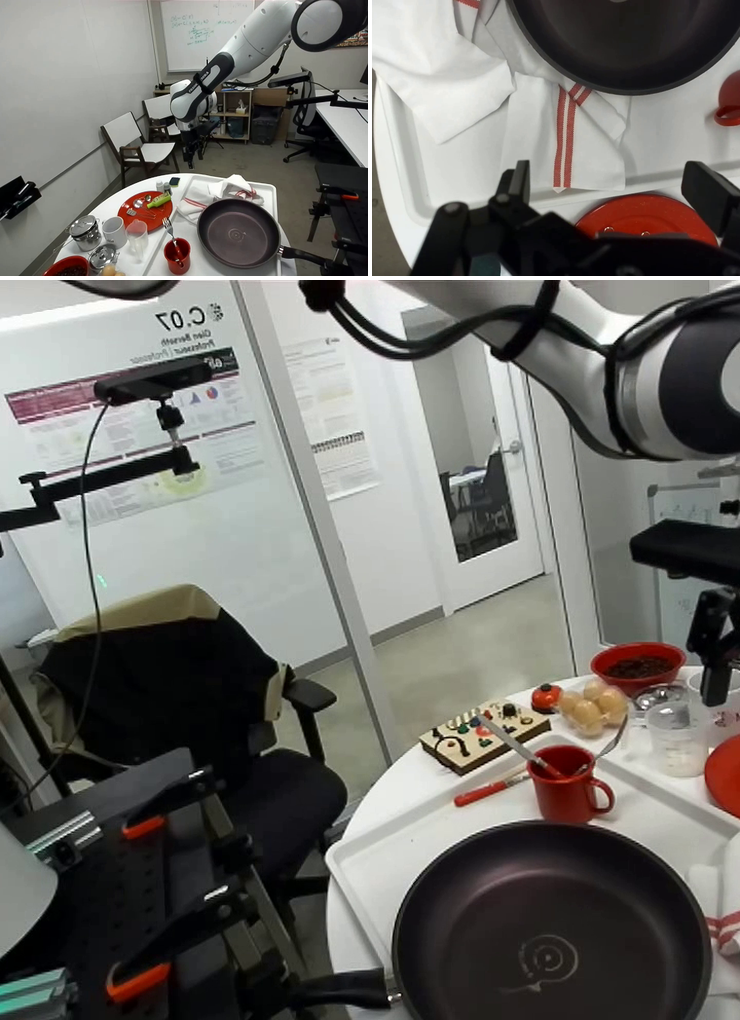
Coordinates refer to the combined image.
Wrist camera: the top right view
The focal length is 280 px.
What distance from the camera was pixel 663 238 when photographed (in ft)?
0.324

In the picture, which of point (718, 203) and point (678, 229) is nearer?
point (718, 203)

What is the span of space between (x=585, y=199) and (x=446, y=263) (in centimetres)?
32.6

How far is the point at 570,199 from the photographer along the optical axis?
39.3 centimetres

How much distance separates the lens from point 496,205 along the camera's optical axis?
110mm

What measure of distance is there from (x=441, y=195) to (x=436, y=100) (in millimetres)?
136

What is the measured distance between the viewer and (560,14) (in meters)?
0.373

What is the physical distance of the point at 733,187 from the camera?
0.130 m

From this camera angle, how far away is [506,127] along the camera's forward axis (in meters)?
0.373

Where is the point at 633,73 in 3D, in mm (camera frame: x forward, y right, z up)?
(380, 105, 87)

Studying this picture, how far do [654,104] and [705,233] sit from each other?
202mm

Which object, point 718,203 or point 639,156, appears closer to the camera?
point 718,203

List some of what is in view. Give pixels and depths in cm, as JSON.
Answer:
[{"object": "pan", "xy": [632, 46], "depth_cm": 38.3}, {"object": "red plate", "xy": [639, 208], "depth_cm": 40.4}, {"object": "striped white towel", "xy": [567, 142], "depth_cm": 36.2}, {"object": "crumpled white towel", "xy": [429, 77], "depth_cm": 33.7}]

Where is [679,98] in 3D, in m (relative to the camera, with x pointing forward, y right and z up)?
(0.402, 0.175, 0.056)

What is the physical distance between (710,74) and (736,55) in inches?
1.74

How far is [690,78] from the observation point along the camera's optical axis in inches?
13.43

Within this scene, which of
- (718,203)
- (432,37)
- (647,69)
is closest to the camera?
(718,203)

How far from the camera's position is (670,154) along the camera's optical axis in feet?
1.360
